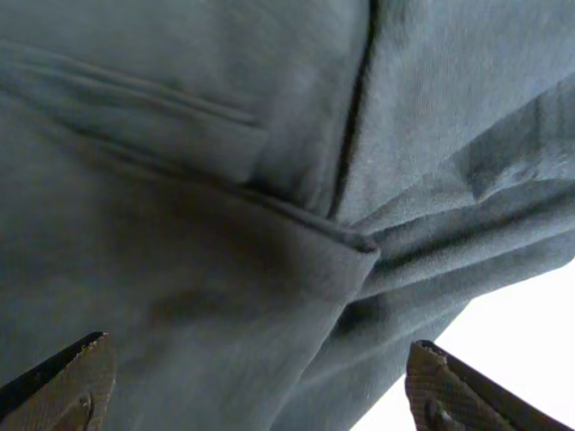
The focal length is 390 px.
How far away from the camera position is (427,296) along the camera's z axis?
0.146m

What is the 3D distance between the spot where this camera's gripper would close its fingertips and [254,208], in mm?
50

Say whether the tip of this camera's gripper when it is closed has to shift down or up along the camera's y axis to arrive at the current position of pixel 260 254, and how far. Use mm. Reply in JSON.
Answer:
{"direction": "up", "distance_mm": 21}

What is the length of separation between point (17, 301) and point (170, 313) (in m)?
0.055

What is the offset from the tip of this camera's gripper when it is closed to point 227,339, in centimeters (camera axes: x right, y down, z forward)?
(-1.5, 1.2, 4.7)

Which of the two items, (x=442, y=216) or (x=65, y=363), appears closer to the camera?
(x=65, y=363)

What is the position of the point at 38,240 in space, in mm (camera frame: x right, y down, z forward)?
(-87, 9, 130)

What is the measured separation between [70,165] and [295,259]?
0.082 meters

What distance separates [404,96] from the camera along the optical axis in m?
0.124

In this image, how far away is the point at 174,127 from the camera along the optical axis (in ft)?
0.410

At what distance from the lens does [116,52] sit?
120 mm

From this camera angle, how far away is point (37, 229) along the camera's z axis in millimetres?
130

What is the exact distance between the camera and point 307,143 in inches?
5.05

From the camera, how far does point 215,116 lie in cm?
12.7

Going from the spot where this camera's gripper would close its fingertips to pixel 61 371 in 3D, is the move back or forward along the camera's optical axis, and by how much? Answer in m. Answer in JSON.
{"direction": "back", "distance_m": 0.026}

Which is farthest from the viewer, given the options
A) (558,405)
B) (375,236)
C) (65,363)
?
(558,405)

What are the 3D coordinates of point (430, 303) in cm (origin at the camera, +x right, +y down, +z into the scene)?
(5.3, 3.3, 14.7)

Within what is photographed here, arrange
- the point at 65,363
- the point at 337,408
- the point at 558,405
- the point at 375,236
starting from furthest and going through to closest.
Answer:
the point at 558,405 → the point at 337,408 → the point at 375,236 → the point at 65,363

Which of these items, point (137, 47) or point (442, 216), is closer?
point (137, 47)

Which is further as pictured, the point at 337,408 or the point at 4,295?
the point at 337,408

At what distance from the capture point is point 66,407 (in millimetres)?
71

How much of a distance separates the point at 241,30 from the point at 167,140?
0.042 m

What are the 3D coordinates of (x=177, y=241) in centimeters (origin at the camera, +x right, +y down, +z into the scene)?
(-3.9, 0.9, 13.5)

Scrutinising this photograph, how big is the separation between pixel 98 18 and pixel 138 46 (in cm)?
1.4

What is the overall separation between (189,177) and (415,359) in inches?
3.42

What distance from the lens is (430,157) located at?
0.427ft

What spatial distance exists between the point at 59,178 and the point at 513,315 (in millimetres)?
198
